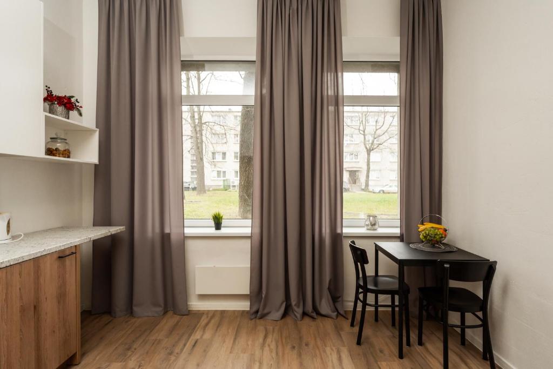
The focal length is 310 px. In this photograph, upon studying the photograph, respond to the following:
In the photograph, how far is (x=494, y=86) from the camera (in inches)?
85.0

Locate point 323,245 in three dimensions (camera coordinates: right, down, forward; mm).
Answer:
(433, 566, 2840)

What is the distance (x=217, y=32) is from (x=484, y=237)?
2.88 m

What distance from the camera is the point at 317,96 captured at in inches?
111

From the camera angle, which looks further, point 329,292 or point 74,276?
point 329,292

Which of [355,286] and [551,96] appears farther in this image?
[355,286]

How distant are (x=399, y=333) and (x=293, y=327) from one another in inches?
34.3

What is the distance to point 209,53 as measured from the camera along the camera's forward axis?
3.22 metres

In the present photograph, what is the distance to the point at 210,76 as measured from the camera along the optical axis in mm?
3312

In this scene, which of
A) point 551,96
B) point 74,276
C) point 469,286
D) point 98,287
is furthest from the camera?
point 98,287

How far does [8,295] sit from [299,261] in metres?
2.06

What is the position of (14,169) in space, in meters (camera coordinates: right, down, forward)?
(-1.91, -0.11, 2.24)

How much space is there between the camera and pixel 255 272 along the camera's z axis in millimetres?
2850

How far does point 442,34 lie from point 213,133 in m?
2.43

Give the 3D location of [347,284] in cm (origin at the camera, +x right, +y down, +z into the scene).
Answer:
(69, 98, 300)

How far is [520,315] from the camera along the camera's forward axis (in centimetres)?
192

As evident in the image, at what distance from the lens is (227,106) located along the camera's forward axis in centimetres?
331

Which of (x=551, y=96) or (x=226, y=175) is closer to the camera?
(x=551, y=96)

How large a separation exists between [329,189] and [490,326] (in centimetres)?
157

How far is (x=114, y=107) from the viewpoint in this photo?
9.18 feet

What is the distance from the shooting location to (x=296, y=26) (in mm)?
2818

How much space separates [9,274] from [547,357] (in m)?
2.93

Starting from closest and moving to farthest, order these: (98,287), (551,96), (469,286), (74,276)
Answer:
(551,96)
(74,276)
(469,286)
(98,287)
